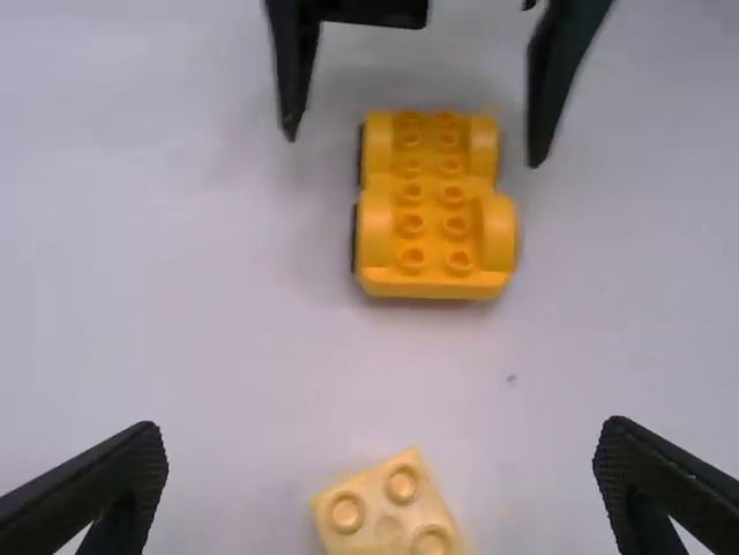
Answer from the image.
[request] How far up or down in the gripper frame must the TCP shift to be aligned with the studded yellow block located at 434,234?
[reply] 1.5 cm up
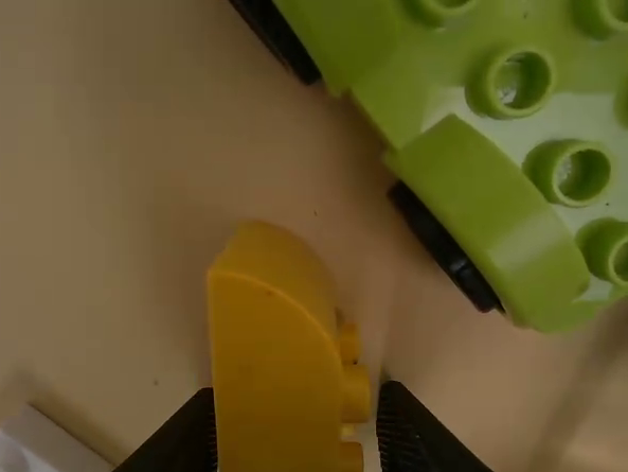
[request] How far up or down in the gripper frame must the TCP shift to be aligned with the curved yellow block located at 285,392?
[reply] 2.7 cm up
